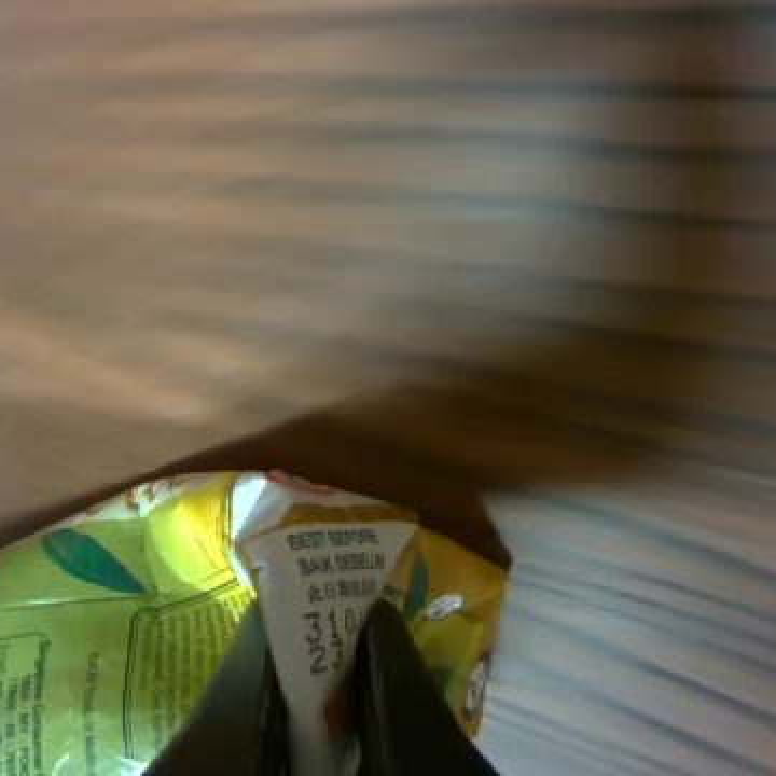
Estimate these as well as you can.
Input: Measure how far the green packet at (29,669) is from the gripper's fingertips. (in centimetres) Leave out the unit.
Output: 4.9
